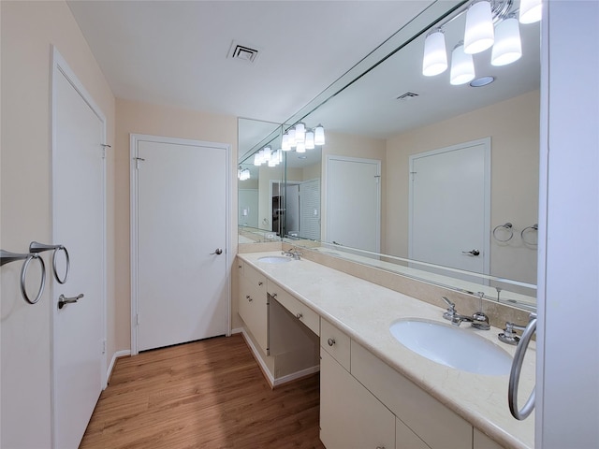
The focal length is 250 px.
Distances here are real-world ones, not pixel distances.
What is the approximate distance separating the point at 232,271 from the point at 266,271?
0.93m

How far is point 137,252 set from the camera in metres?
2.42

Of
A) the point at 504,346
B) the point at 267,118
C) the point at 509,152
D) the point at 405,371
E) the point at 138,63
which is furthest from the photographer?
the point at 267,118

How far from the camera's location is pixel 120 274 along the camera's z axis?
93.5 inches

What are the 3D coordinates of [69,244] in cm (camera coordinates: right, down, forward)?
(-122, 11, 134)

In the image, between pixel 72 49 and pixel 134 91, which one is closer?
pixel 72 49

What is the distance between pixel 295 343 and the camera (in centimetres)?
208

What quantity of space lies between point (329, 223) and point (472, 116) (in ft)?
4.45

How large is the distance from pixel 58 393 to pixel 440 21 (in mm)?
2620

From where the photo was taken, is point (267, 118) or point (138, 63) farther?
point (267, 118)

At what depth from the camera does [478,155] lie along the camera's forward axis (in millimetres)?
1211

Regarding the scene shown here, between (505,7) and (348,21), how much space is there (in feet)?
2.34

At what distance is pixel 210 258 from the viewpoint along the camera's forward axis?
2.70 m

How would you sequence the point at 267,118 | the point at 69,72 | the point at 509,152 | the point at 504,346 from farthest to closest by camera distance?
1. the point at 267,118
2. the point at 69,72
3. the point at 509,152
4. the point at 504,346

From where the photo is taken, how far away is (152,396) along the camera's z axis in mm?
1896

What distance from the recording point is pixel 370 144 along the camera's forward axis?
193cm

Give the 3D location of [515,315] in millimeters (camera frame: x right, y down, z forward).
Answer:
(851, 360, 1000)

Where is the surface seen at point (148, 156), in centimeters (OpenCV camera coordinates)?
(-145, -65, 244)

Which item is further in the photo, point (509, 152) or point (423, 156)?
point (423, 156)

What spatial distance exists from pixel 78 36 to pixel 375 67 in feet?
5.96

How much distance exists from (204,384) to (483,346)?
1.97 meters

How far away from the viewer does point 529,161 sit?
1006 millimetres

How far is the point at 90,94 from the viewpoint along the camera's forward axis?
5.39 feet
